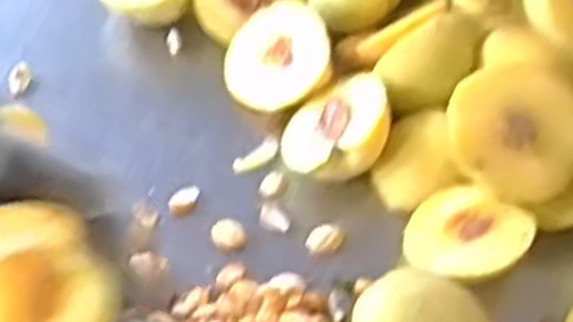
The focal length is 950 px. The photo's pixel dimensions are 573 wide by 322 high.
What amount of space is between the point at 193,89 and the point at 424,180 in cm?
14.2

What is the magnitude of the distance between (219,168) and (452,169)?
0.120 meters

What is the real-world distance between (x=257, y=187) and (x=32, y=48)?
16.4cm

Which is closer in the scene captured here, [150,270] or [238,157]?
[150,270]

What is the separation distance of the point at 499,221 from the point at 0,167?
0.252 meters

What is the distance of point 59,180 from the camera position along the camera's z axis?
300 millimetres

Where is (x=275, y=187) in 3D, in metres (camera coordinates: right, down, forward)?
(-0.006, 0.014, 0.493)

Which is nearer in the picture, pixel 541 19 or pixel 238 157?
pixel 541 19

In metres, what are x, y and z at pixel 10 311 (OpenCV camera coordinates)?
(-0.087, 0.047, 0.292)

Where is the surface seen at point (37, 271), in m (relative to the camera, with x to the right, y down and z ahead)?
(-0.079, 0.035, 0.296)

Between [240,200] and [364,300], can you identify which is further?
[240,200]

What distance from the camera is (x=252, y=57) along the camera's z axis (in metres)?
0.524

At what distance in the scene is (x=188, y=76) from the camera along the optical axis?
1.776 feet

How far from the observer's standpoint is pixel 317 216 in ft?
1.612

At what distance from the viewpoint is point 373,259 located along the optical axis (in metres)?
0.476

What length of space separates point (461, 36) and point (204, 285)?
0.587ft

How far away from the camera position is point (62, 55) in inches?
21.49

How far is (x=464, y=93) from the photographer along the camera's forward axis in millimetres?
456

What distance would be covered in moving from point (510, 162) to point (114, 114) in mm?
212

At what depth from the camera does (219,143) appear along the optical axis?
1.690ft

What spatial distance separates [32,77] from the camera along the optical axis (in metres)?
0.531
